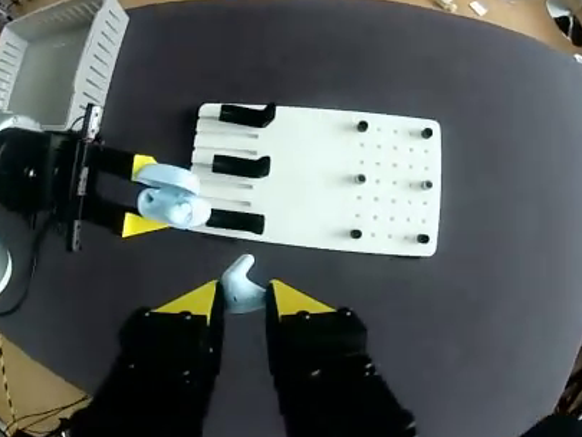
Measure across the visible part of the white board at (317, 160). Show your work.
Real span ≈ 15.8 cm
Endpoints: (311, 247), (322, 109)
Span in pixels = √((322 − 311)² + (247 − 109)²) = 138 px
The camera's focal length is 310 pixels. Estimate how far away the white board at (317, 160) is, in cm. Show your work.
Depth = focal length × real span ÷ span in pixels = 310 × 15.8 ÷ 138 = 35.5 cm
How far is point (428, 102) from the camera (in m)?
0.33
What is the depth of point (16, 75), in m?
0.49
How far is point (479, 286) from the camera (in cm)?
27.8
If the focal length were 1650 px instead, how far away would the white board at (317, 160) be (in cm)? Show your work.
Depth = focal length × real span ÷ span in pixels = 1650 × 15.8 ÷ 138 = 188.9 cm
